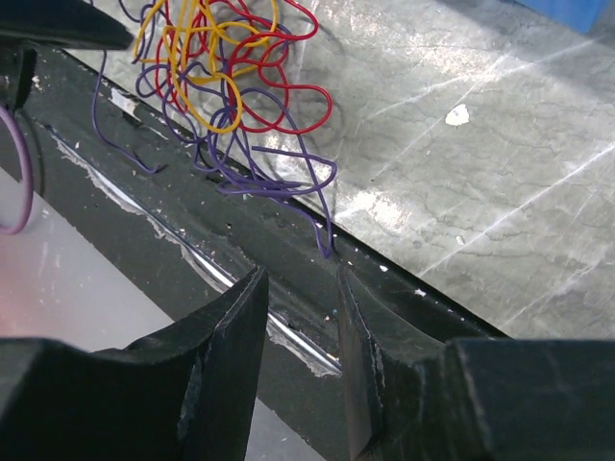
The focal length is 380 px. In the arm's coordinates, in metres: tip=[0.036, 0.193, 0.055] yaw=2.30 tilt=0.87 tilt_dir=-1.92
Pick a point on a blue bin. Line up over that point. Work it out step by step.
Blue bin: at (579, 14)
Where the gripper would land: (354, 253)
Gap right in the picture ≈ 0.086 m
Gap up in the picture ≈ 0.088 m
Picture right, in the arm's axes = (cos(yaw), sin(yaw)) = (cos(2.30), sin(2.30)) = (-0.666, 0.746)
Picture up, in the arm's axes = (-sin(yaw), cos(yaw)) = (-0.746, -0.666)
Move = gap right × picture right + gap up × picture up = 0.086 × (-0.666, 0.746) + 0.088 × (-0.746, -0.666) = (-0.123, 0.006) m
Target = tip + move = (0.036, 0.193) + (-0.123, 0.006) = (-0.087, 0.199) m
Distance to move = √((-0.123)² + 0.006²) = 0.123 m
Lined up before moving (within 0.02 m)? 0.123 ≥ 0.02, so no
